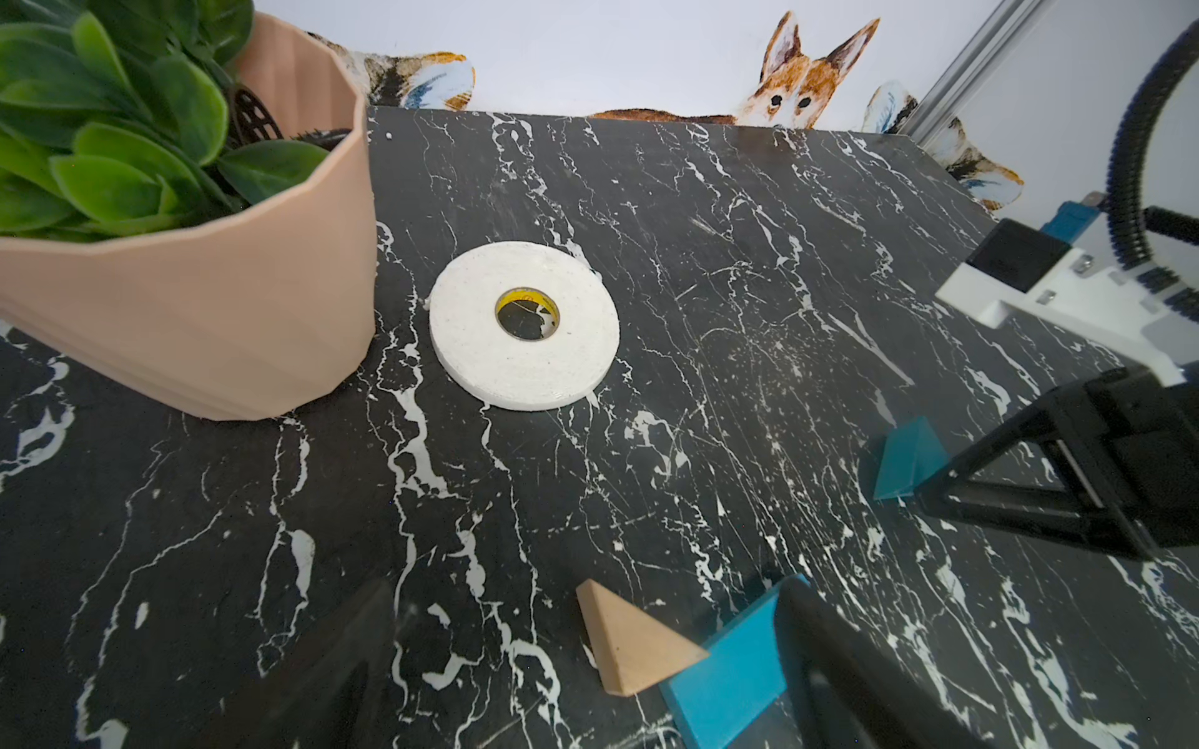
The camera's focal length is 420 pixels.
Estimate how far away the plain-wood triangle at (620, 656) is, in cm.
17.3
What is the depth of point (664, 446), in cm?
25.2
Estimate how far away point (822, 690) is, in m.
0.078
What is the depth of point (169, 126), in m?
0.112
